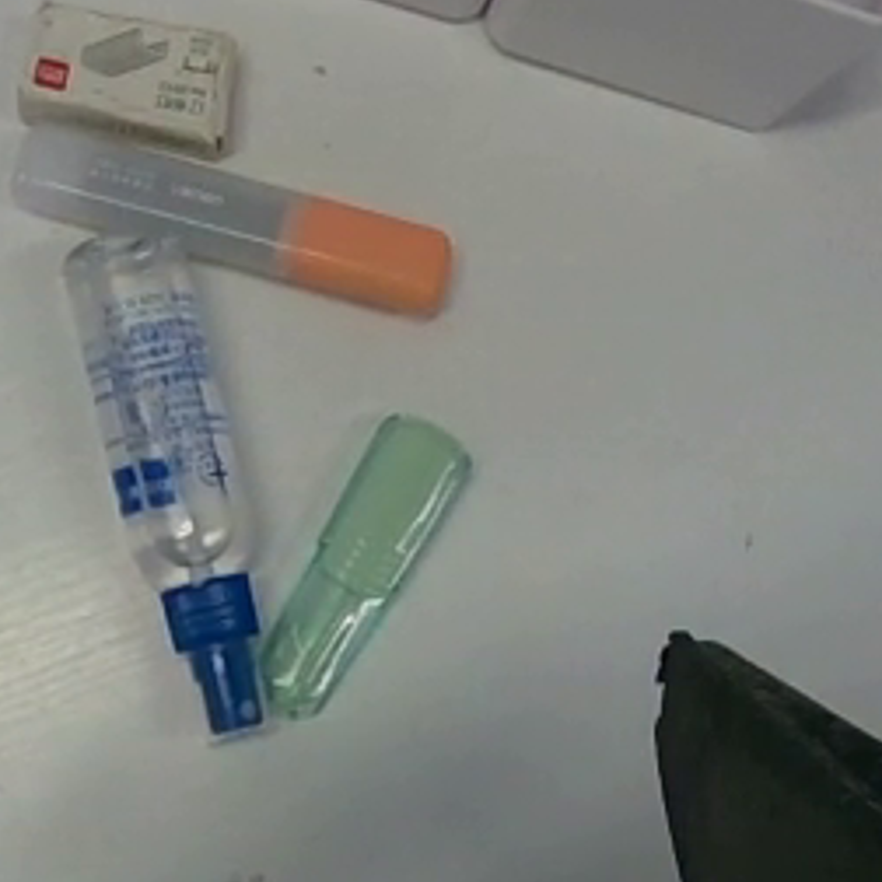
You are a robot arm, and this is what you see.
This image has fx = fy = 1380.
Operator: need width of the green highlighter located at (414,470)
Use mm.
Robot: 23 mm.
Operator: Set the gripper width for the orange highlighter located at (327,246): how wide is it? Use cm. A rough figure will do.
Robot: 2 cm.
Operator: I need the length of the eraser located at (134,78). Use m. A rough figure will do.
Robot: 0.05 m.
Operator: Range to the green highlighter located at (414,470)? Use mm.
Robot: 365 mm.
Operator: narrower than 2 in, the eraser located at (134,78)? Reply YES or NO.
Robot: YES.
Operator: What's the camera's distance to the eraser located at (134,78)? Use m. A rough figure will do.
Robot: 0.36 m.
